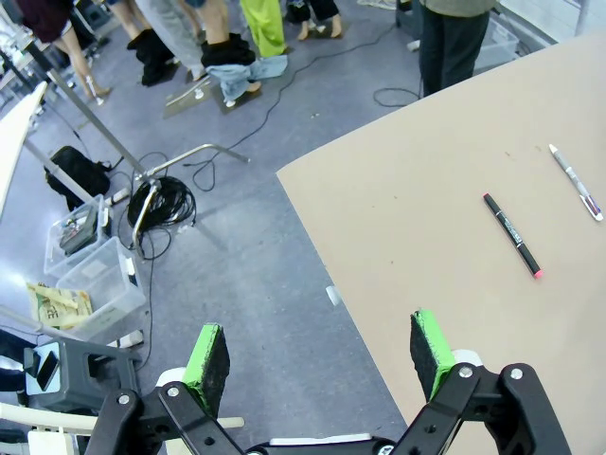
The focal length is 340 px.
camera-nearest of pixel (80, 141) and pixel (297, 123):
pixel (297, 123)
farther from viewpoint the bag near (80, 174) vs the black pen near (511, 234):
the bag
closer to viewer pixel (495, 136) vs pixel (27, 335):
pixel (495, 136)
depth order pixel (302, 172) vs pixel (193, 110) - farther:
pixel (193, 110)
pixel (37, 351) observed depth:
1.06 m
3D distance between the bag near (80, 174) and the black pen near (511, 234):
2.23 m
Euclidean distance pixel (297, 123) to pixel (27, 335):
2.26 m
